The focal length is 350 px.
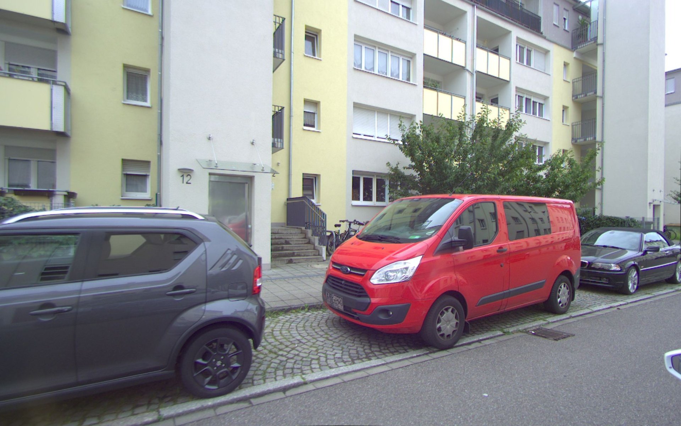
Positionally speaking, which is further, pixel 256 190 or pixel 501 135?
pixel 501 135

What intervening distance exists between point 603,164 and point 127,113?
82.2 feet

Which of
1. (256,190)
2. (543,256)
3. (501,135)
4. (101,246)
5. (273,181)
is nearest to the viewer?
(101,246)

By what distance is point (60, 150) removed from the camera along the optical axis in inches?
384

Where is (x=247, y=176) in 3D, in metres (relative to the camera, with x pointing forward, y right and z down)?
(8.73, -2.39, -0.94)

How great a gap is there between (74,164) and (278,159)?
608cm

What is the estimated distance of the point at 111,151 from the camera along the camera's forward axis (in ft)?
34.0

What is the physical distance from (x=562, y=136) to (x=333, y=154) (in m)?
17.4

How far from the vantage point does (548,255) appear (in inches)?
226

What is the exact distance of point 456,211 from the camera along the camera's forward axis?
4718 millimetres

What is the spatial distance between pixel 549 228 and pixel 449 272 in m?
2.63

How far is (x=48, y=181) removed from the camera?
9.69m

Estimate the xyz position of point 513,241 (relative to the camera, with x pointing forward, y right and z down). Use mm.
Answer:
(5181, 2531, 377)

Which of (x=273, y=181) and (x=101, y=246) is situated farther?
(x=273, y=181)

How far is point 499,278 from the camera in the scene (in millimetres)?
4968

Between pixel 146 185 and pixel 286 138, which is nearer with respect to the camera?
pixel 146 185

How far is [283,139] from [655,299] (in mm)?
11246

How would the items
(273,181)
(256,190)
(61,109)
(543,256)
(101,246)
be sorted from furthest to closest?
1. (273,181)
2. (61,109)
3. (256,190)
4. (543,256)
5. (101,246)

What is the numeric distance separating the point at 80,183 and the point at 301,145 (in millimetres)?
7052

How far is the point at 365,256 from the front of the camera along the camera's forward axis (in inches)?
173

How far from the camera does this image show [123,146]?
34.5 ft

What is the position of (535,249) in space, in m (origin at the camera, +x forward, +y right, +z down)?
(5.53, 3.04, 0.52)

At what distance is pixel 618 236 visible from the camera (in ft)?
32.7
